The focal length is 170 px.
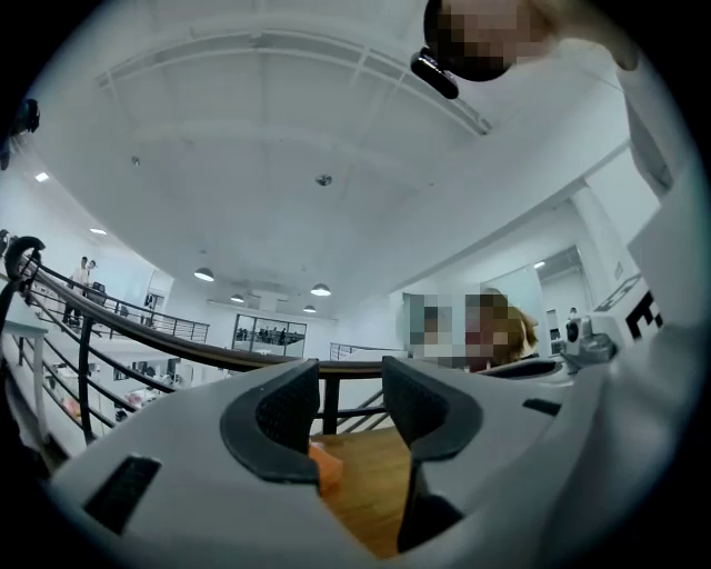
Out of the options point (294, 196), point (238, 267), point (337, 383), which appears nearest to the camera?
point (337, 383)

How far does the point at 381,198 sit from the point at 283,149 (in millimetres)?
1761

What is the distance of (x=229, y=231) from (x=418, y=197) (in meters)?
4.211

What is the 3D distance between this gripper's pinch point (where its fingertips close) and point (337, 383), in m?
0.660

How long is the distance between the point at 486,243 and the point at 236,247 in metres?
5.322

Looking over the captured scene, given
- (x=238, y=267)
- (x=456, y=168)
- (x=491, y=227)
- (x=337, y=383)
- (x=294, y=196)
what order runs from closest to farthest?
(x=337, y=383), (x=491, y=227), (x=456, y=168), (x=294, y=196), (x=238, y=267)

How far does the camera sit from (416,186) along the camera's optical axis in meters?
2.469

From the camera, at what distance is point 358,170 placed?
2.282m

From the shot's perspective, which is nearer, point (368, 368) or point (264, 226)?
point (368, 368)

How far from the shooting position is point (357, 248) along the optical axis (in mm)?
4168

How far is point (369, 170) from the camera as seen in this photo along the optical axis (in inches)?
89.63

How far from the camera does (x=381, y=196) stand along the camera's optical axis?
8.921 ft

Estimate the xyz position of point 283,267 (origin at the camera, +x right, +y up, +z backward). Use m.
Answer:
(-2.201, 0.466, -4.912)

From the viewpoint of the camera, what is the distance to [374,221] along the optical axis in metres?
3.308

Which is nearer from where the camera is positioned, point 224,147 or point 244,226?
point 224,147

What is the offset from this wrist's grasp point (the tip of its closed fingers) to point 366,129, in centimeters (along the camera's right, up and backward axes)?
(12.9, 201.4, -159.0)

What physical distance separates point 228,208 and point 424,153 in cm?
370.5

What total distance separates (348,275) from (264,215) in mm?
3069

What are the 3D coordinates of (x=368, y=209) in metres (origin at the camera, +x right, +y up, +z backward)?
(0.245, 1.385, -3.022)

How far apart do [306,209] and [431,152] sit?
2.362 metres

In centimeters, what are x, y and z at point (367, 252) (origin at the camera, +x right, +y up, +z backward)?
(30.7, 77.2, -431.0)

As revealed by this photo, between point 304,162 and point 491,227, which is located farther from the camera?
point 304,162

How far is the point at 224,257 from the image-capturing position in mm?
4282

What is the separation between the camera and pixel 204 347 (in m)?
0.500

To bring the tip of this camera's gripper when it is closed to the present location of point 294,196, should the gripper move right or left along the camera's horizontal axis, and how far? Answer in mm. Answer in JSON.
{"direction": "left", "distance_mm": 1090}

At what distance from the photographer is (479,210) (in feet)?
5.519

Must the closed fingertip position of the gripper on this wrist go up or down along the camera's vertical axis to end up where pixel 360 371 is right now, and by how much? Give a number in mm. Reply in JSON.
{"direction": "down", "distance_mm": 334}
